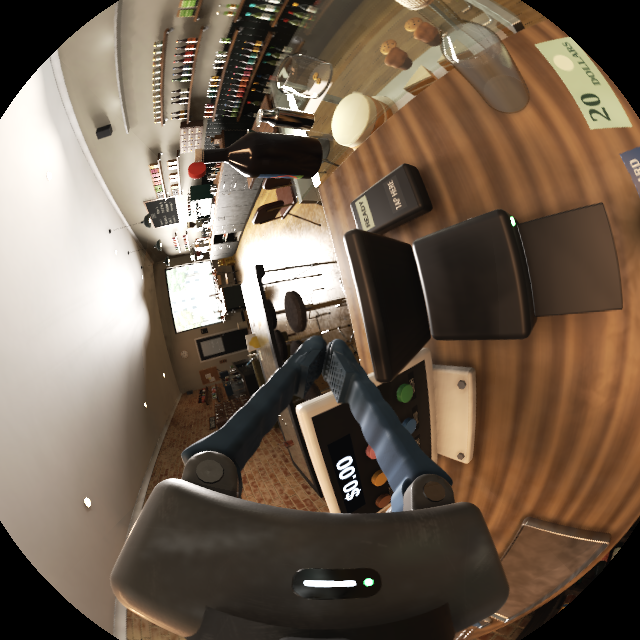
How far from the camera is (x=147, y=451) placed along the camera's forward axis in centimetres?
257.1

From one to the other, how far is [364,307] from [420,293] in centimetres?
11.3

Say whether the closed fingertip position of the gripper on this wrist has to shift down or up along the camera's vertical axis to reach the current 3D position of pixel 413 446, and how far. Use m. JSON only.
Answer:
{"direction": "down", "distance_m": 0.028}

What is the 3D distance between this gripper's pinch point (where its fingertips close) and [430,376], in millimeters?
235

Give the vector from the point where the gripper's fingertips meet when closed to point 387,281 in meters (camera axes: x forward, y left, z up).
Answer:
(0.000, -0.050, 0.058)

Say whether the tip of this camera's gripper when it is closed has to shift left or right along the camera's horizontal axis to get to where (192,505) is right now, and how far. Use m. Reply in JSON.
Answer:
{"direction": "left", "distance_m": 0.034}

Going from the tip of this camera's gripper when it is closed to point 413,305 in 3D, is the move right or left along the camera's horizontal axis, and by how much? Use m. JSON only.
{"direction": "right", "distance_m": 0.090}

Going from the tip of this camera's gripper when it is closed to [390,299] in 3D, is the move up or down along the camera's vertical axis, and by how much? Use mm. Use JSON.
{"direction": "up", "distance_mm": 43}

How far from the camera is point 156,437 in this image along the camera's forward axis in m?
3.227

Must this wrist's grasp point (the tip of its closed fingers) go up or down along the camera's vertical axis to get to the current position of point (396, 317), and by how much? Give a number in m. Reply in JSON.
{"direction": "up", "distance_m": 0.029}

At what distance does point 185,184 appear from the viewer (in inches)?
136.21

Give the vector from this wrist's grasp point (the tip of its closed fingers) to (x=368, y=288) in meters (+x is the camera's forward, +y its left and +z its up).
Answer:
(-0.017, -0.031, 0.049)

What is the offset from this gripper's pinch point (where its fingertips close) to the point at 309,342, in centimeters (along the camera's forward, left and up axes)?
(-1.7, 1.1, 1.2)

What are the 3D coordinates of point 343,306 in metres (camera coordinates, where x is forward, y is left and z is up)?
(2.435, -0.252, 0.145)

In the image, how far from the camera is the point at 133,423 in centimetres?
250.7

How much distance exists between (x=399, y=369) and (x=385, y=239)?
11.2 centimetres

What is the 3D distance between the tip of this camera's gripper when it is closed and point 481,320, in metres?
0.167

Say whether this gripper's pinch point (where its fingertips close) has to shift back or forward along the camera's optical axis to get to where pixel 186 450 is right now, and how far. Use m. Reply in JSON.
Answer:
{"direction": "back", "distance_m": 0.113}

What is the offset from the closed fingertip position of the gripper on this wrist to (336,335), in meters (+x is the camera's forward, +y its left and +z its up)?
(2.533, -0.193, -0.158)

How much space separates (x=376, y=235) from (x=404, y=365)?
0.111 m
